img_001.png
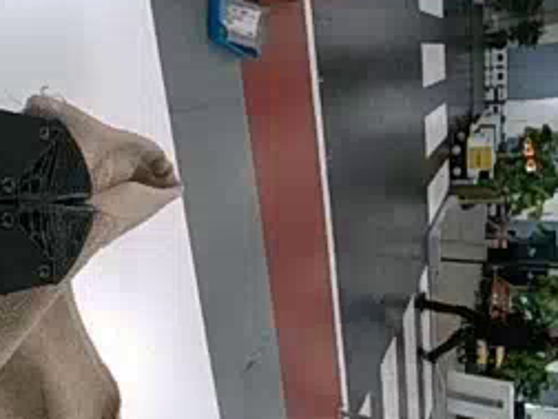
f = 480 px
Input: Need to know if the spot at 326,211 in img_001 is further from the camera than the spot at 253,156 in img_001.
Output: yes
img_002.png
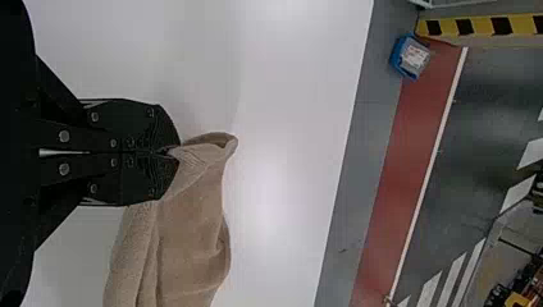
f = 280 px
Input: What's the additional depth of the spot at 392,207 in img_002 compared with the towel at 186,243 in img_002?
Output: By about 7.1 feet.
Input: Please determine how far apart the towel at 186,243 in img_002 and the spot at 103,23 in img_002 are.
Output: Estimated: 1.0 feet.
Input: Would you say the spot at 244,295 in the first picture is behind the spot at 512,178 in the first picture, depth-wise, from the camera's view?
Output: no
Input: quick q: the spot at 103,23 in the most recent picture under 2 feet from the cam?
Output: yes
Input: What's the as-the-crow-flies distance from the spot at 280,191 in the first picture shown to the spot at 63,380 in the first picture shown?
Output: About 7.3 feet, straight-line.
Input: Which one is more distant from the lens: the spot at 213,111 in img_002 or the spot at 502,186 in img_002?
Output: The spot at 502,186 in img_002 sits farther back.
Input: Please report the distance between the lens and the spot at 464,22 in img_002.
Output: Looks like 5.6 feet.
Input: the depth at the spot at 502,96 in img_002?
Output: 11.4 feet or so.
